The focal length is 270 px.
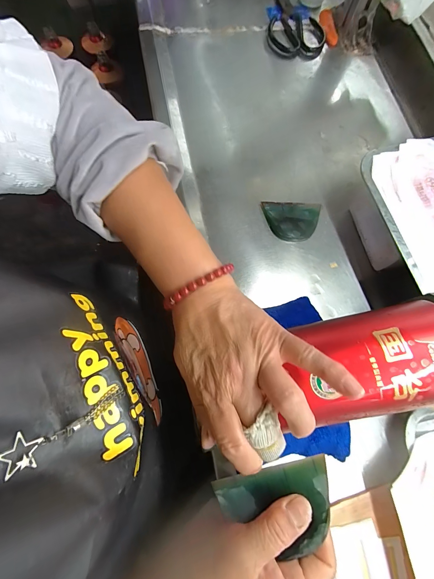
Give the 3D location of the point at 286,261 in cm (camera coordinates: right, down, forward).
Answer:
(9.3, -3.8, 36.5)

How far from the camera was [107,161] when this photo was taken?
20.3 centimetres

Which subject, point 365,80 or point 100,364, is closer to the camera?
point 100,364

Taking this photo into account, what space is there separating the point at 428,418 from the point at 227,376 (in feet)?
0.933

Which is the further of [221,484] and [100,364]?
[221,484]

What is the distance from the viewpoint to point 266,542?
181 millimetres

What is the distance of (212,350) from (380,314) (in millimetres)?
146

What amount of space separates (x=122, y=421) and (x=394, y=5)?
67.9 cm

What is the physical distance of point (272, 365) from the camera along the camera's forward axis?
179mm

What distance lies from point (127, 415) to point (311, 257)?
0.292 metres

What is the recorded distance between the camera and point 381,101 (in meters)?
0.548

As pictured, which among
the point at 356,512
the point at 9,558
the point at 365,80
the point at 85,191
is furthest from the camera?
the point at 365,80

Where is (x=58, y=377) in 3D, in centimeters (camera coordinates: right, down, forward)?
(-9.6, 5.4, 16.6)

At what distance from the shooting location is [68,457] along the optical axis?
0.162 meters

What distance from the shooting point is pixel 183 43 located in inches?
19.10

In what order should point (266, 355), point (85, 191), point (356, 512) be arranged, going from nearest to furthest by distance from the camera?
point (266, 355) < point (85, 191) < point (356, 512)

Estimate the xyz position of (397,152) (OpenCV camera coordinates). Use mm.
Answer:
(234, -178, 353)

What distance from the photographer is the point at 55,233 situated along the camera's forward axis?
0.734 m

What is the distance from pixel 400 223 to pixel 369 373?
0.233 meters

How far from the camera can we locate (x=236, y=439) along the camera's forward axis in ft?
0.587

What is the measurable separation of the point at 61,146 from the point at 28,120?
0.088 ft

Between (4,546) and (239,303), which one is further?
(239,303)

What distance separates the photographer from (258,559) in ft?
0.587
